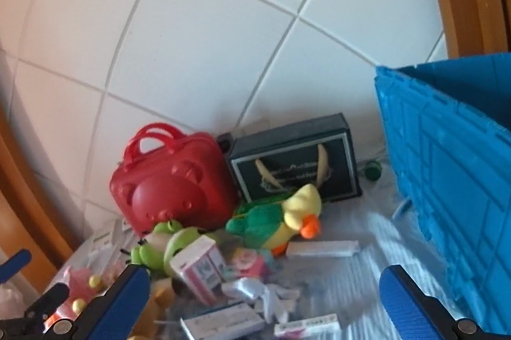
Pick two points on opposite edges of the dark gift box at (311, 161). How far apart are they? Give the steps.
Physical size ≈ 27.3 cm
Opposite edges: (235, 178), (353, 153)
Size in pixels = √((353 − 235)² + (178 − 153)²) = 121 px
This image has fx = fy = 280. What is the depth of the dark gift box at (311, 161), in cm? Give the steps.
Distance from the camera = focal length × physical size / size in pixels = 280 × 27.3 / 121 = 63.2 cm
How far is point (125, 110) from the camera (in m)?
0.752
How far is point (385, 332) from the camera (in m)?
0.350
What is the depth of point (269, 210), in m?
0.538
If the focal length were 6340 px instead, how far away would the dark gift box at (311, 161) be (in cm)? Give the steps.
Distance from the camera = focal length × physical size / size in pixels = 6340 × 27.3 / 121 = 1430.4 cm
